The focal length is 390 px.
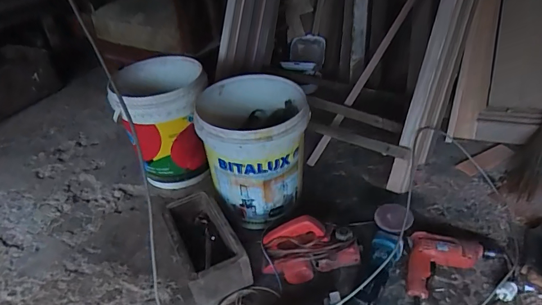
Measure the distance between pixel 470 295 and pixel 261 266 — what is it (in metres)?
0.521

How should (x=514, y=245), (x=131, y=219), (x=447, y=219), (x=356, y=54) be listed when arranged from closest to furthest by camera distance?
(x=514, y=245), (x=447, y=219), (x=131, y=219), (x=356, y=54)

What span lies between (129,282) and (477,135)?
1225 millimetres

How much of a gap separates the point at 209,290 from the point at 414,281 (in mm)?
489

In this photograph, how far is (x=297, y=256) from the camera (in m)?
0.975

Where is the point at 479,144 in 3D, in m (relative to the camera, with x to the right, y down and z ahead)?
(0.720, -0.026, 1.354)

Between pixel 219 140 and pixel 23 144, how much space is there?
1179mm

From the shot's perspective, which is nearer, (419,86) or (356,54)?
(419,86)

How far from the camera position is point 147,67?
1441 mm

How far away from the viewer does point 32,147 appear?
165.5cm

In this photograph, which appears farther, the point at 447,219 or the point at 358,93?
the point at 358,93

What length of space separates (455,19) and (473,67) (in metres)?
0.258

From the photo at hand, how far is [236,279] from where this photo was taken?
92.8cm

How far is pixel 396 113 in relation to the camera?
5.006ft

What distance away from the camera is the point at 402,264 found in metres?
1.023

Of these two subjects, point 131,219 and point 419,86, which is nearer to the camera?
point 419,86

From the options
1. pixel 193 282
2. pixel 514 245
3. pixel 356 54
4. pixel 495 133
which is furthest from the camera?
pixel 356 54

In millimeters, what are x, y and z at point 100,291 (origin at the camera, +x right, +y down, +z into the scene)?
(-450, 367, 1038)

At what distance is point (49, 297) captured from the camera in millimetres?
1044

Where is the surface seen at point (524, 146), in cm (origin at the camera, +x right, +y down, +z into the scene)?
(84.6, -2.0, 131.1)

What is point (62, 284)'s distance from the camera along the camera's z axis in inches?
42.16

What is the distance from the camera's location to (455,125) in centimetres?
133.8

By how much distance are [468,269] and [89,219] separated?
1.119 m
